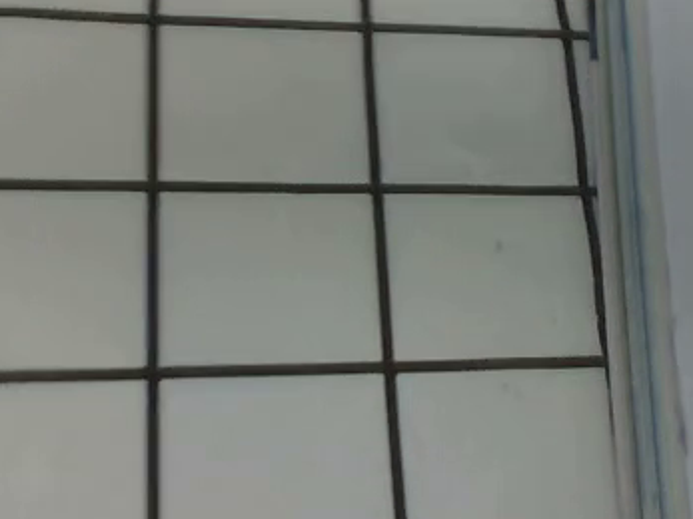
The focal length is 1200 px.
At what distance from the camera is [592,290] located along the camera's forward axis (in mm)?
300

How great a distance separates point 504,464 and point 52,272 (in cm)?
11.2

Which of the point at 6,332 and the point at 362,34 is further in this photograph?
the point at 362,34

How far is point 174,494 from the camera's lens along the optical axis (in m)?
0.26

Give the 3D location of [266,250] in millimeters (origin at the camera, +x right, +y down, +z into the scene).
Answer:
(-19, -2, 287)

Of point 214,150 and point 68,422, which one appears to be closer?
point 68,422

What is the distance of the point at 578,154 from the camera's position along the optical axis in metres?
0.32

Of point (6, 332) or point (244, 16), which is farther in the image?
point (244, 16)

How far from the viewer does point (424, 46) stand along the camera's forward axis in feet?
1.06

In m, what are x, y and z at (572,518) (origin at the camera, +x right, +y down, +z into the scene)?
(0.051, 0.059, 0.274)

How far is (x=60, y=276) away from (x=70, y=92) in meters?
0.05

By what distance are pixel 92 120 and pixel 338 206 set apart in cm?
6.3

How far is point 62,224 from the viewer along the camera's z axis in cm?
27.9

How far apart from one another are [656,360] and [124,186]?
0.14 meters

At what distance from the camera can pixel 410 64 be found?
0.32 m

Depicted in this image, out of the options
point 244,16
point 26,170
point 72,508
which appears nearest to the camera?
point 72,508

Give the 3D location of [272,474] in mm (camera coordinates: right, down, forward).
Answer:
(-16, 47, 264)

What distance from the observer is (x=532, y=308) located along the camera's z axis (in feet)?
0.97

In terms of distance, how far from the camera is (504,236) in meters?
0.30

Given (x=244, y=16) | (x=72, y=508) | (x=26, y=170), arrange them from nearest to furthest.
(x=72, y=508)
(x=26, y=170)
(x=244, y=16)

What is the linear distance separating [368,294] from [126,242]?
0.06 metres

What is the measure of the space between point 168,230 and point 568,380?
102 mm

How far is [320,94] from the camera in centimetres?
30.9
